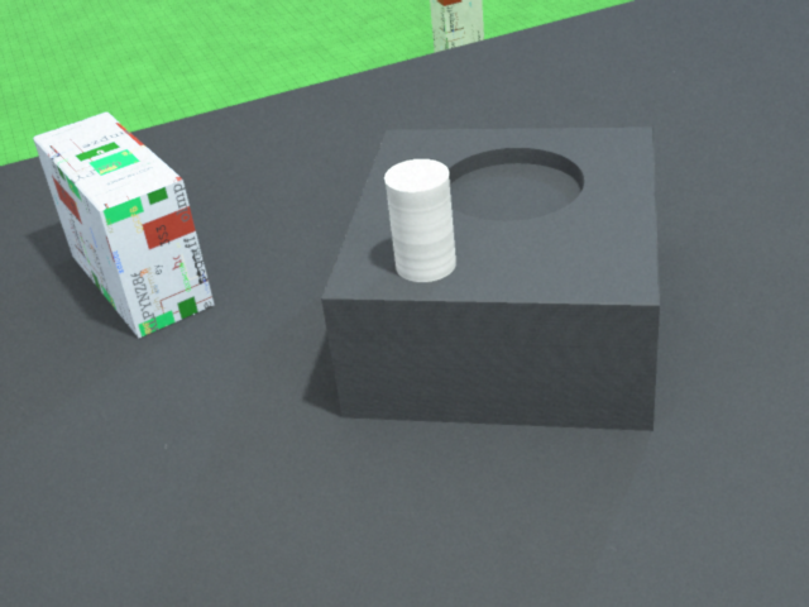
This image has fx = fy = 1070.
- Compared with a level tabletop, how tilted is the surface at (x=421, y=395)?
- About 90 deg.
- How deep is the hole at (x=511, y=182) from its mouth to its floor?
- About 0.7 cm.
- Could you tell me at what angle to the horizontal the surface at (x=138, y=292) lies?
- About 90 deg.
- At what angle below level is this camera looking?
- About 36 deg.
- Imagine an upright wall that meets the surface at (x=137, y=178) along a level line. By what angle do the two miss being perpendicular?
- About 0 deg.
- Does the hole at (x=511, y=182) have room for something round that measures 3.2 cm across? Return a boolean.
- True
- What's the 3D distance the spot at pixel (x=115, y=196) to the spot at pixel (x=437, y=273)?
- About 12.8 cm.
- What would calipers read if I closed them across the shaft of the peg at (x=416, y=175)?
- About 1.9 cm.
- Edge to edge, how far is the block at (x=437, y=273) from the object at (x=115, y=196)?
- About 6.6 cm.
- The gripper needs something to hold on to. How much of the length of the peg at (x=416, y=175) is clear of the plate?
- About 3.3 cm.
